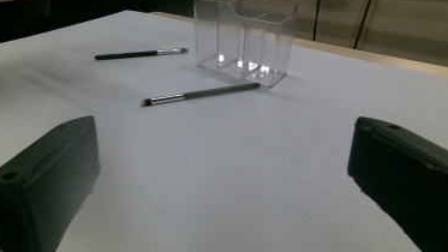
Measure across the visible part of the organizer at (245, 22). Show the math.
Real span ≈ 13.0 cm
Edge pixels: (195, 29), (290, 44)
Apparent span = √((290 - 195)² + (44 - 29)²) = 96 px
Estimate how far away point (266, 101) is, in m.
0.32
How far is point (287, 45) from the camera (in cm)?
33.2
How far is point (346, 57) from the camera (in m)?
0.42
